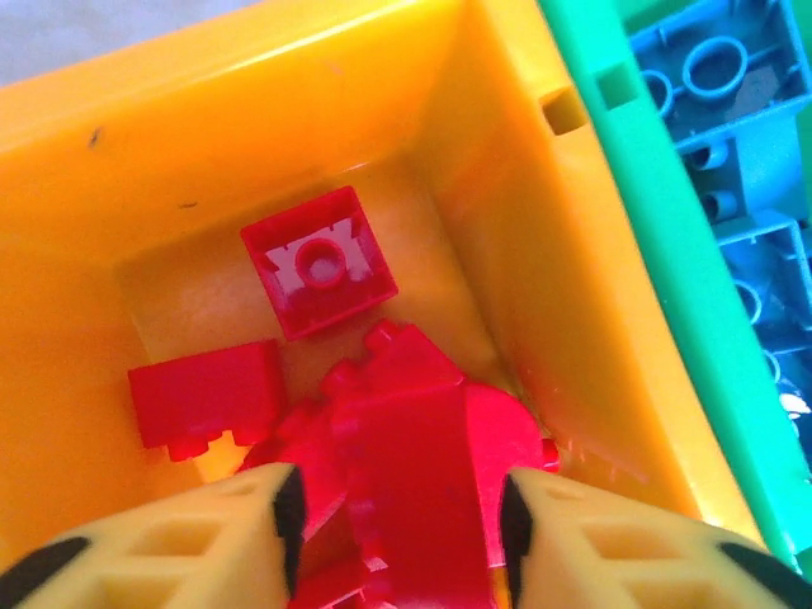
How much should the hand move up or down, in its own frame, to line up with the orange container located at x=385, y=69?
Up 7.1 centimetres

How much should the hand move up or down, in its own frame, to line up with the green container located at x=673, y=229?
Up 4.5 centimetres

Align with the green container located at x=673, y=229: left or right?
Right

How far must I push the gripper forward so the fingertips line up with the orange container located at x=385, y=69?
4.5 centimetres

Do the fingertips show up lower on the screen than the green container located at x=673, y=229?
Yes

